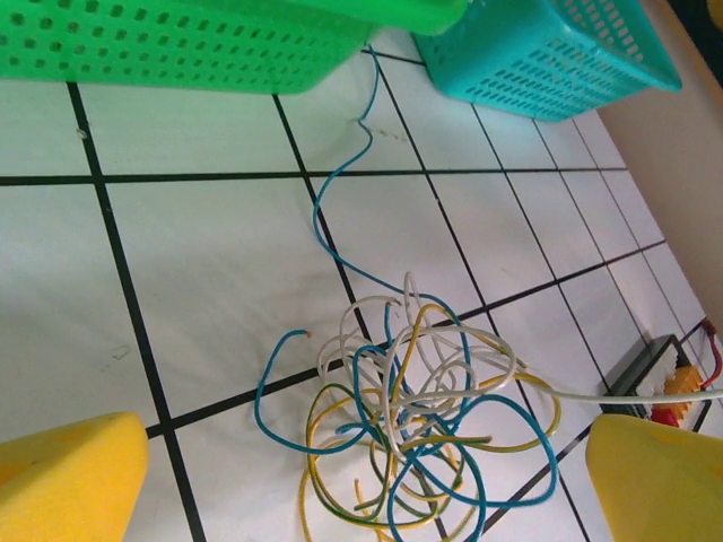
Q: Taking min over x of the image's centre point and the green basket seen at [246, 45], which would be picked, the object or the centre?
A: the object
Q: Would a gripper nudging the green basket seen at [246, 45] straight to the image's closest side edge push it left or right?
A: left
